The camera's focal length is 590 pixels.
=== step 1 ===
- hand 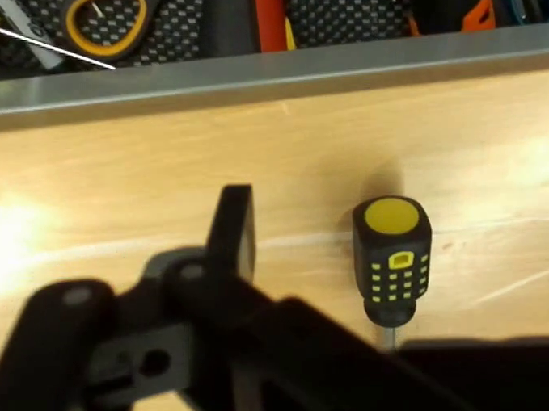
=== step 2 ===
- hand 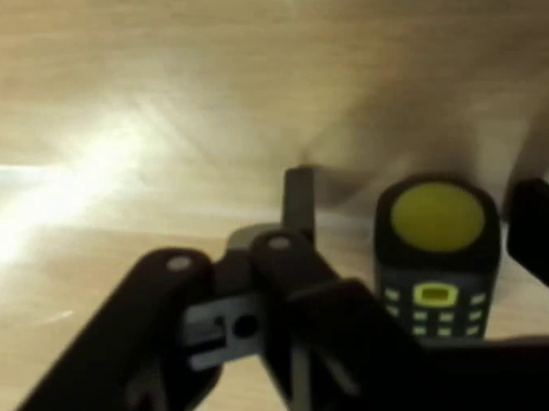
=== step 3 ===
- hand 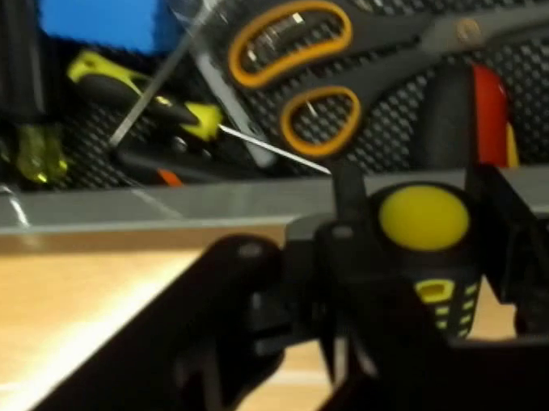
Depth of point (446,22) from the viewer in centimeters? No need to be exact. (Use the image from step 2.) 13
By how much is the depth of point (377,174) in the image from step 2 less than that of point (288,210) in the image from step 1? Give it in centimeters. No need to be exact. 10
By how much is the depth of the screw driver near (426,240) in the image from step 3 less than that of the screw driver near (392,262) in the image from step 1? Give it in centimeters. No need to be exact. 10
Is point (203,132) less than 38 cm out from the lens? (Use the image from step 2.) Yes.
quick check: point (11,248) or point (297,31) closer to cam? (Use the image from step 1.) point (11,248)
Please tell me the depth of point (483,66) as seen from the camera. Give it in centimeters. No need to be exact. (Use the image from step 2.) 14
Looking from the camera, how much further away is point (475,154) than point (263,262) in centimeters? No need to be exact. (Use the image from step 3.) 17
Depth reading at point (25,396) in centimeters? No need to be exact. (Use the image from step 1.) 8
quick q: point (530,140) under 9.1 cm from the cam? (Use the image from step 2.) No.
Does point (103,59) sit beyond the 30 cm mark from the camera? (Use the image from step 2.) No.
